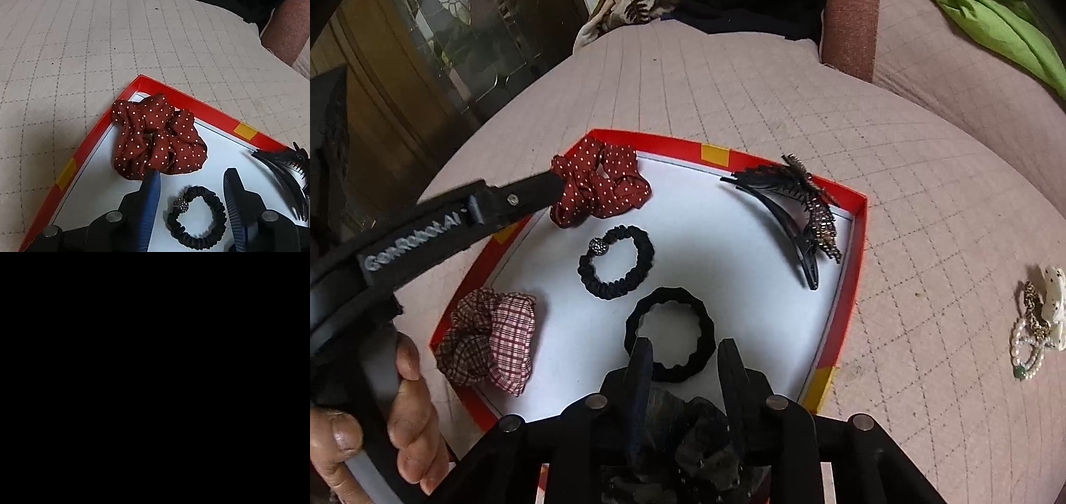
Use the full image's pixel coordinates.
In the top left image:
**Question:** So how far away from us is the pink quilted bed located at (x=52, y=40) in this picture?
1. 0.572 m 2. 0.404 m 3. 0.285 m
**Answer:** 3.

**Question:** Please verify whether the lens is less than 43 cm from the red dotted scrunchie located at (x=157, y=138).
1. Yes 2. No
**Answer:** 1.

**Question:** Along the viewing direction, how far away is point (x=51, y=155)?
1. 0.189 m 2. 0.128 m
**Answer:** 1.

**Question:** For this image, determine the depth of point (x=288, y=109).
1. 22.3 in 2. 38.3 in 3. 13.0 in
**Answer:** 3.

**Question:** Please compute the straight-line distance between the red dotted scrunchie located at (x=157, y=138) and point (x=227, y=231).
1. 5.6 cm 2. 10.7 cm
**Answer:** 2.

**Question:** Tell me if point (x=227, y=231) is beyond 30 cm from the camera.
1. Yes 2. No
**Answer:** 2.

